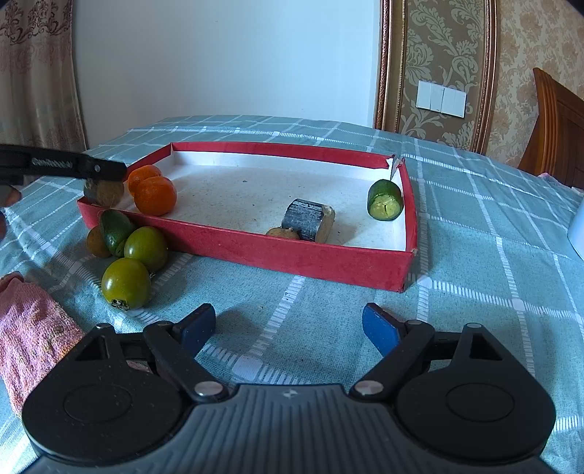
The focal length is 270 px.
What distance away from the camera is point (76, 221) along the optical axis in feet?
0.822

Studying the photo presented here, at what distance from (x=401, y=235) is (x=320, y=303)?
0.319 feet

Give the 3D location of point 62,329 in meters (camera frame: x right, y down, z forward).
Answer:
(-0.155, 0.059, 0.131)

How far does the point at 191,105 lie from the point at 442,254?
962mm

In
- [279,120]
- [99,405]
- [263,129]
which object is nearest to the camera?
[99,405]

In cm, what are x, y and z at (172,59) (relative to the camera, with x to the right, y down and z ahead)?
(-42.2, -66.4, 75.9)

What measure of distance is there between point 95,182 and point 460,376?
0.768ft

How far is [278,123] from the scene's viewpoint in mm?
575

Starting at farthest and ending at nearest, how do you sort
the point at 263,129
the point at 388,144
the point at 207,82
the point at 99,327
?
the point at 207,82 → the point at 263,129 → the point at 388,144 → the point at 99,327

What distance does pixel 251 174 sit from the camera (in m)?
0.326

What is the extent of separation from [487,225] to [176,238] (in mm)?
317

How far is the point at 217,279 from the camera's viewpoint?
0.188 metres

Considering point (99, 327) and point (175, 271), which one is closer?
point (99, 327)

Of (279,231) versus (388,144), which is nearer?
(279,231)

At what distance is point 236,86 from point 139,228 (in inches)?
32.21

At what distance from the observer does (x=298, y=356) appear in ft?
0.456

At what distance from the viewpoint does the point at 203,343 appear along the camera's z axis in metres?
0.115

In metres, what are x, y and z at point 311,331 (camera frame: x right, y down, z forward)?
(0.013, 0.052, 0.153)

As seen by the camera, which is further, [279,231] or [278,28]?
[278,28]

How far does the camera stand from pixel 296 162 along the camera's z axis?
33.0cm

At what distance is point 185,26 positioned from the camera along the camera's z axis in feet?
2.237

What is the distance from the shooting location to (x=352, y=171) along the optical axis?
316mm

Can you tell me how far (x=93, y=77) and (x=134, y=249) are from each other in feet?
3.892
